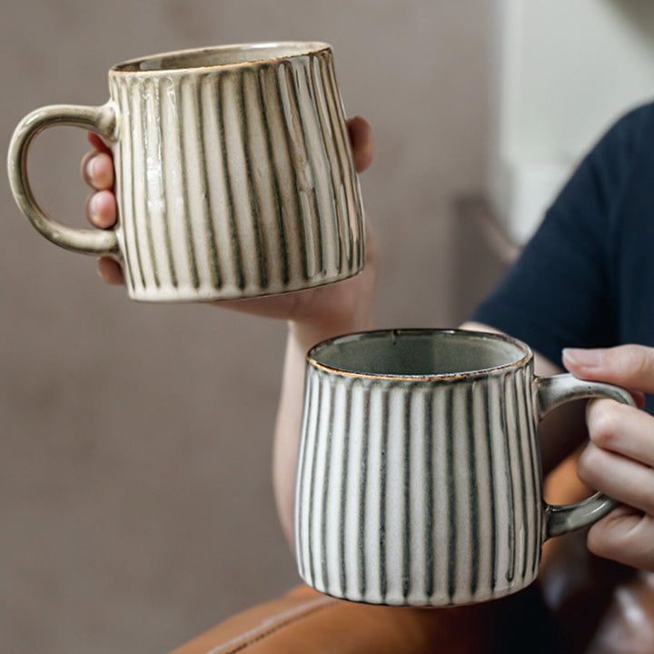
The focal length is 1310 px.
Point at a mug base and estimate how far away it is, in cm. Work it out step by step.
Location: (225, 291)
Endpoints: (129, 296), (361, 269)
Size in pixels = √((361 - 129)² + (296 - 269)²) = 234 px
True size ≈ 8.6 cm
Distance from the camera = focal length · true size / size in pixels = 1310 · 8.6 / 234 = 48.1 cm
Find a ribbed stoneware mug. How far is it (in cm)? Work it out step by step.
Location: (218, 173)
Endpoints: (8, 163), (357, 182)
Size in pixels = √((357 - 8)² + (182 - 163)²) = 350 px
True size ≈ 12.7 cm
Distance from the camera = focal length · true size / size in pixels = 1310 · 12.7 / 350 = 47.5 cm
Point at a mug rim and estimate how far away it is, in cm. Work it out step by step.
Location: (421, 377)
Endpoints: (306, 357), (531, 353)
Size in pixels = √((531 - 306)² + (357 - 353)²) = 225 px
True size ≈ 7.9 cm
Distance from the camera = focal length · true size / size in pixels = 1310 · 7.9 / 225 = 46.0 cm
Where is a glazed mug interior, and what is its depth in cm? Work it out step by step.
Location: (420, 353)
Endpoints: (311, 355), (529, 351)
Size in pixels = √((529 - 311)² + (355 - 351)²) = 218 px
True size ≈ 8.2 cm
Distance from the camera = focal length · true size / size in pixels = 1310 · 8.2 / 218 = 49.3 cm
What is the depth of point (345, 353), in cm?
48.9
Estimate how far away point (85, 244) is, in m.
0.505
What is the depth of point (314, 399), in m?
0.461
